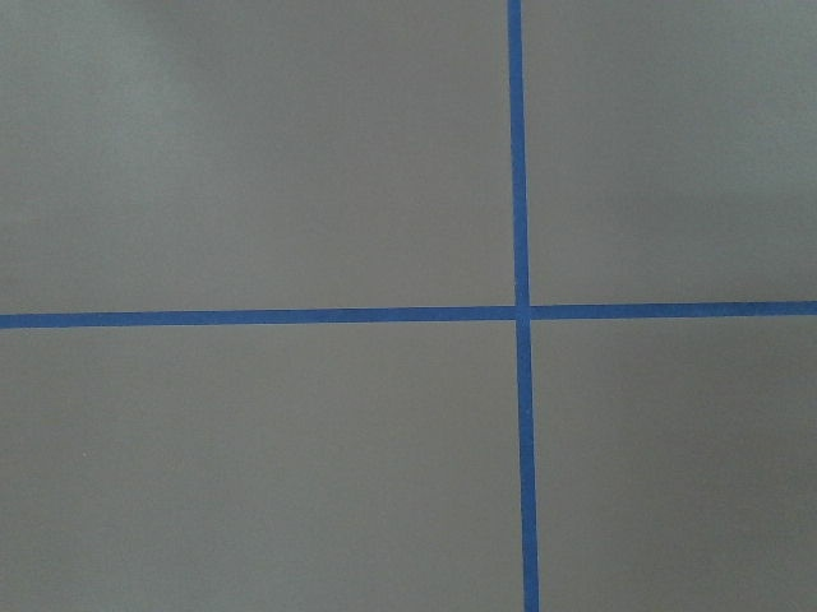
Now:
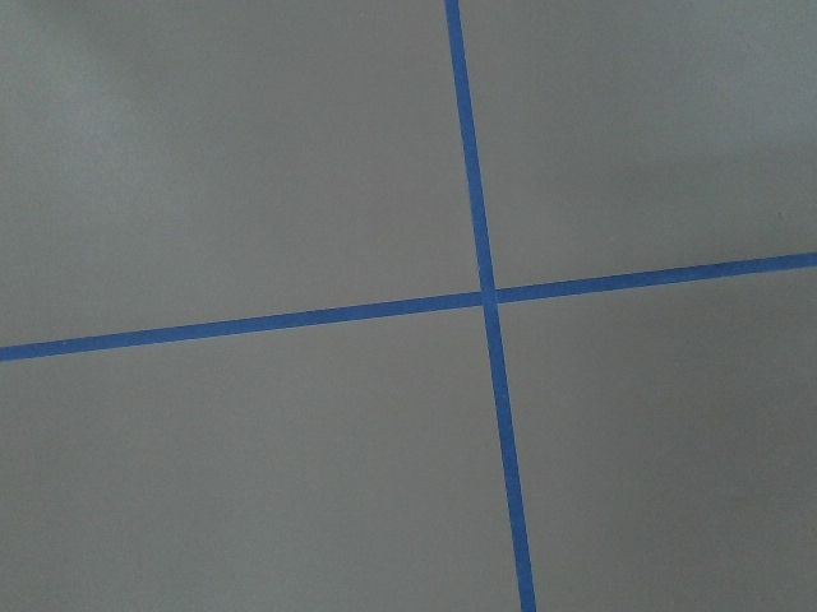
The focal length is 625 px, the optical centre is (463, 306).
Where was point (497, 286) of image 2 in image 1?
[531, 302]
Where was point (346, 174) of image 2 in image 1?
[393, 176]
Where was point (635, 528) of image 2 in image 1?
[645, 557]
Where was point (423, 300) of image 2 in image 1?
[456, 309]
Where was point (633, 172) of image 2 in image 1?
[677, 204]
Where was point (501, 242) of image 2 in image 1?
[539, 260]
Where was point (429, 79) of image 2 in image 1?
[484, 92]
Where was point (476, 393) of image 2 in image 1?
[500, 406]
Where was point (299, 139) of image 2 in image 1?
[350, 138]
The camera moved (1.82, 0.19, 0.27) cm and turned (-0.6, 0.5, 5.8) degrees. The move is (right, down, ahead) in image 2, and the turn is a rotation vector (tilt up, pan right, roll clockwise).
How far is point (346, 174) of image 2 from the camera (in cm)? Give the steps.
In image 1: (393, 176)
Lens distortion: small
With the camera's turn undone = (393, 176) rotated by (0.6, -0.5, -5.8) degrees = (374, 177)
Shift in x = 374 − 346 = 28 px
Pixels from centre = 374 − 463 = -89 px
Depth = (focal length × move right − pixels from centre × move ahead) ÷ shift = (625 × 1.82 − (-89) × 0.27) ÷ 28 = (1137.5 − (-24.03)) ÷ 28 = 1161.53 ÷ 28 = 41.5 cm
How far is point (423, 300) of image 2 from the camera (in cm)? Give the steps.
In image 1: (456, 309)
Lens distortion: small
With the camera's turn undone = (456, 309) rotated by (0.6, -0.5, -5.8) degrees = (451, 303)
Shift in x = 451 − 423 = 28 px
Pixels from centre = 451 − 463 = -12 px
Depth = (focal length × move right − pixels from centre × move ahead) ÷ shift = (625 × 1.82 − (-12) × 0.27) ÷ 28 = (1137.5 − (-3.24)) ÷ 28 = 1140.74 ÷ 28 = 40.7 cm
